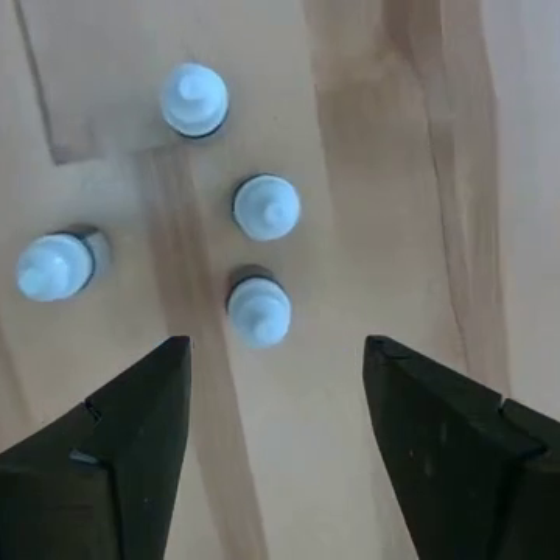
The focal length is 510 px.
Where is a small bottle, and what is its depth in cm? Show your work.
Position in the image: (64, 259)
Edges: (52, 233), (73, 295)
Size in the image = sqrt((73 - 52)**2 + (295 - 233)**2) = 65 px
Actual size ~ 1.8 cm
Distance from the camera = focal length * actual size / size in the image = 510 * 1.8 / 65 = 14.1 cm
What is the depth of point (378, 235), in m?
0.17
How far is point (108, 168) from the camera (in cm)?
16.4
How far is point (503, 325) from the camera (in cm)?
18.1
